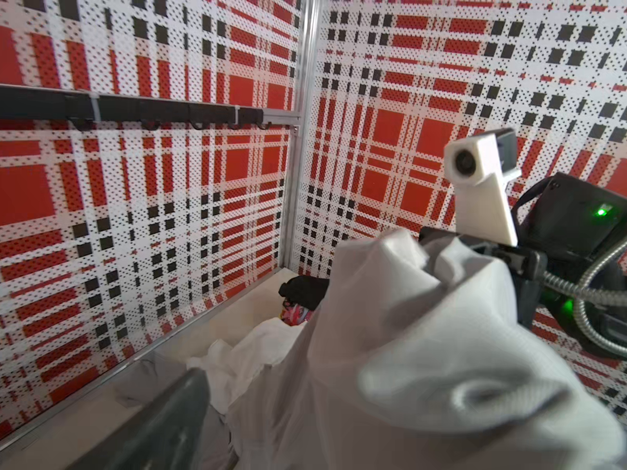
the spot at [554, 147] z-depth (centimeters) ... 48
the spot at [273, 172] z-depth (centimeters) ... 76
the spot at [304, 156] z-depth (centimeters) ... 79
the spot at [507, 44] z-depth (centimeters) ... 48
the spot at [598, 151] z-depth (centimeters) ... 45
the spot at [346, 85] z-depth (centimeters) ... 67
